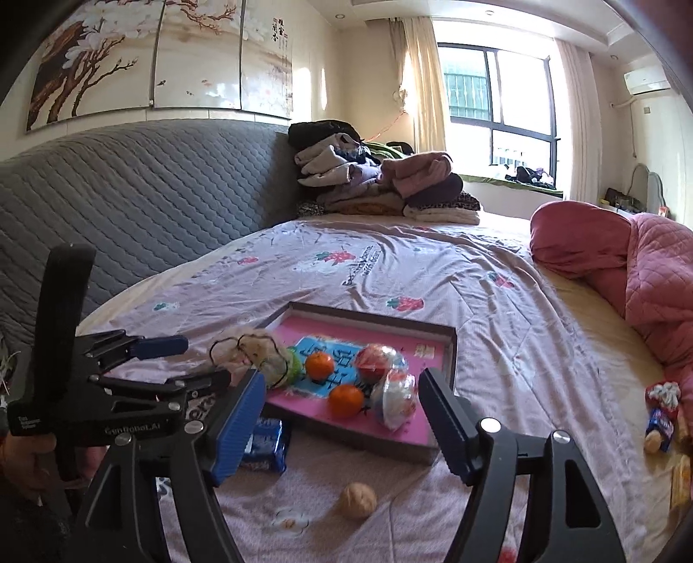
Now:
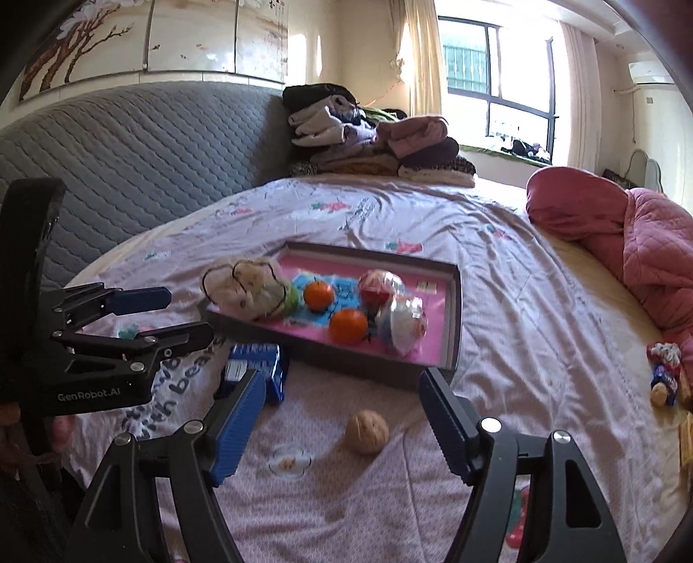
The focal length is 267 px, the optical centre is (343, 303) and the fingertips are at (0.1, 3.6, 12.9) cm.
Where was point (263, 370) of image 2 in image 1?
[267, 444]
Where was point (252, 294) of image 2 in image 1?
[256, 365]
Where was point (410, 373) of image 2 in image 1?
[400, 447]
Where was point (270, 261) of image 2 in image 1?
[273, 335]
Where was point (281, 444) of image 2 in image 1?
[283, 507]
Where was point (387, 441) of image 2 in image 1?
[374, 509]
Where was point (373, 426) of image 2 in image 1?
[361, 498]
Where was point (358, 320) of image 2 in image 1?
[354, 396]
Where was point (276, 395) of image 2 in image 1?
[278, 467]
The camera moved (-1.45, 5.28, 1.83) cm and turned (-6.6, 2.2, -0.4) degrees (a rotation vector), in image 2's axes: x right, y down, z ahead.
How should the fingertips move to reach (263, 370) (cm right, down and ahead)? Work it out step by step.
Same point in image 1: (267, 444)
Lens distortion: too large to triangulate
Depth ~ 22.2 cm
Right of the camera ~ -7.1 cm
Down from the camera ~ 5.9 cm
Offset = (right, down, depth) - fingertips = (-7.1, 5.9, 22.2) - (0.1, 3.6, 12.9) = (-7.2, 2.3, 9.3) cm
Would the fingertips close on that exact spot? no
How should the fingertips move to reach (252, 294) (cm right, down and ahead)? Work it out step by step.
Same point in image 1: (256, 365)
Lens distortion: too large to triangulate
Depth ~ 29.3 cm
Right of the camera ~ -10.5 cm
Down from the camera ~ -1.0 cm
Offset = (right, down, depth) - fingertips = (-10.5, -1.0, 29.3) - (0.1, 3.6, 12.9) = (-10.6, -4.6, 16.4) cm
Would the fingertips close on that exact spot? no
